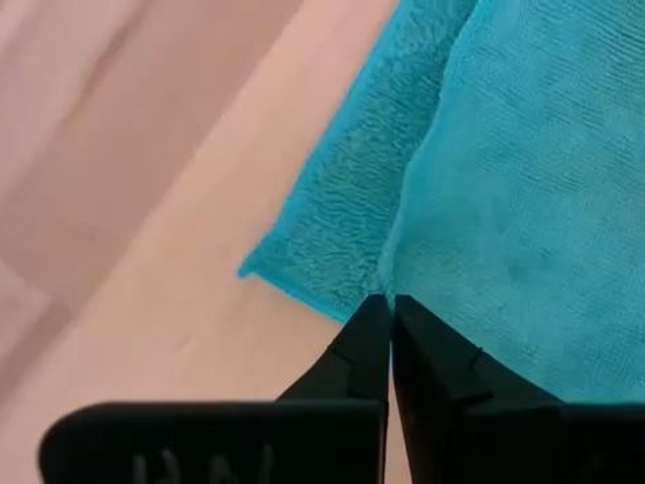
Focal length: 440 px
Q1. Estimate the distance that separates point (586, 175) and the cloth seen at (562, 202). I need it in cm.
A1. 1.3cm.

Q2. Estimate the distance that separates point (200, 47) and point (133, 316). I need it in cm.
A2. 10.5cm.

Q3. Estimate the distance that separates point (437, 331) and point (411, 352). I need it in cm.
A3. 0.6cm.

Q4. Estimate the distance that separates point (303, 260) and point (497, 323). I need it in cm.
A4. 7.5cm.

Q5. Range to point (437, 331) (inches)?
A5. 3.2in.

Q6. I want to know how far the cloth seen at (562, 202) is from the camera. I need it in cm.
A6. 15.2cm.

